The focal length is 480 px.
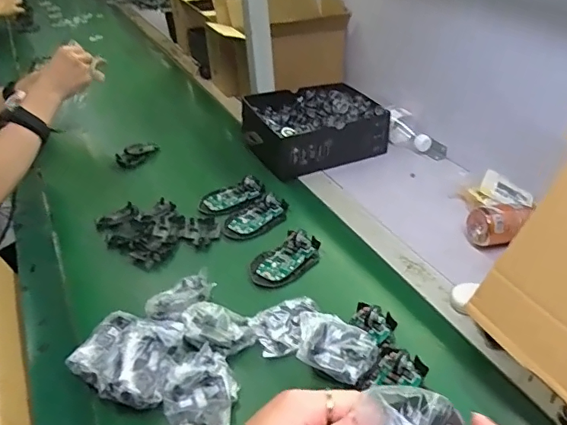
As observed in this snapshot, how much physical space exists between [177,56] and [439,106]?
2.792 ft

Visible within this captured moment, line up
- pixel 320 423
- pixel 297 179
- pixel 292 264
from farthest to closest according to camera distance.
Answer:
pixel 297 179 → pixel 292 264 → pixel 320 423

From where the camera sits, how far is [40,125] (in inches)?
32.34

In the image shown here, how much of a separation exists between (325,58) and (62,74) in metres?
0.54

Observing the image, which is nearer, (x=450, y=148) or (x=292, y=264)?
(x=292, y=264)

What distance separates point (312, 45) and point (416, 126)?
29.5 centimetres

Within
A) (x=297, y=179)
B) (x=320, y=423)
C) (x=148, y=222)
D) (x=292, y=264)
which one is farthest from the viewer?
(x=297, y=179)

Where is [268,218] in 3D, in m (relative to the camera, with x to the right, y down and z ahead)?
(-0.021, 0.010, 0.776)

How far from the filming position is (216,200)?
822mm

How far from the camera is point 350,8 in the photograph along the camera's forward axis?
1.06m

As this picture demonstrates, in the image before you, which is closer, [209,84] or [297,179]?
[297,179]

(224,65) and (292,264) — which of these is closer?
(292,264)

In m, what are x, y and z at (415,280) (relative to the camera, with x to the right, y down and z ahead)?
(0.183, 0.094, 0.644)

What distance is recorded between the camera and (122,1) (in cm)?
199.3

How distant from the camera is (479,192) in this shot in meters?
0.75

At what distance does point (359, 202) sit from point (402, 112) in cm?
24.3

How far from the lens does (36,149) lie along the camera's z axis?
0.82m

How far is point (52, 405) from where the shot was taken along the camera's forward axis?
1.778 feet

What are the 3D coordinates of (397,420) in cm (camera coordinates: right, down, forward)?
(6.8, 12.2, 27.6)

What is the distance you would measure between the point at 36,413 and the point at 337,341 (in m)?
0.32

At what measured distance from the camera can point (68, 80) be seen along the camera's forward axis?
850 millimetres

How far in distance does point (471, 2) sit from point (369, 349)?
1.905 feet

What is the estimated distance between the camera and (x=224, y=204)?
0.81 metres
